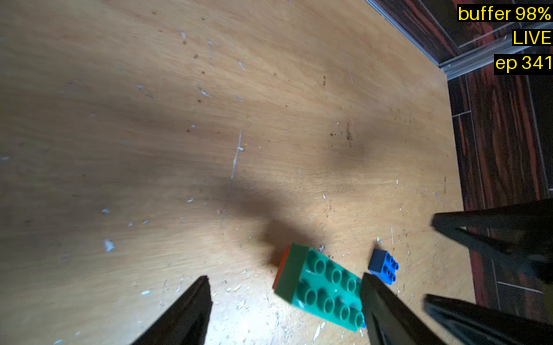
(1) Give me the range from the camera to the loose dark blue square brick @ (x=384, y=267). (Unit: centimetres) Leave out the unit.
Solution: 26.7
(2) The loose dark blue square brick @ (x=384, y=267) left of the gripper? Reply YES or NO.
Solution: NO
